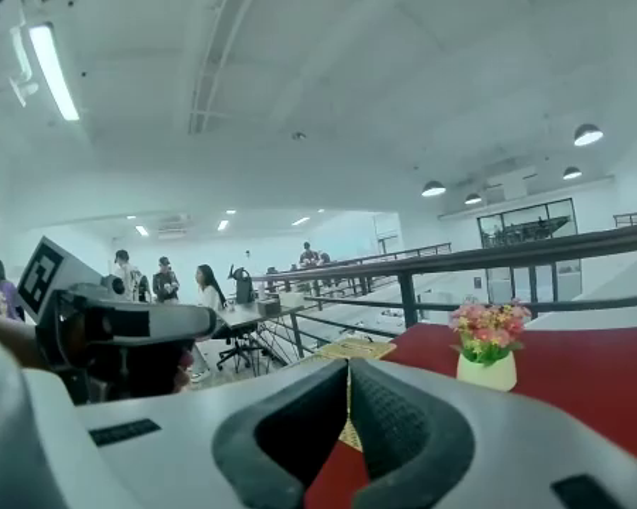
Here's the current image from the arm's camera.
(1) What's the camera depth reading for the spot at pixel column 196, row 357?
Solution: Roughly 2.25 m.
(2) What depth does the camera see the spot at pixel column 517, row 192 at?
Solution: Roughly 4.27 m.
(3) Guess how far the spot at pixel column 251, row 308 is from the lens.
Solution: Roughly 2.03 m.
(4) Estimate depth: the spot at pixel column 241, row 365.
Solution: Roughly 2.43 m.
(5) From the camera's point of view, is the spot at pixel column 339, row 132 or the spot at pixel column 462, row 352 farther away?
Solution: The spot at pixel column 339, row 132.
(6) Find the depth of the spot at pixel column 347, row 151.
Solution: Roughly 4.58 m.
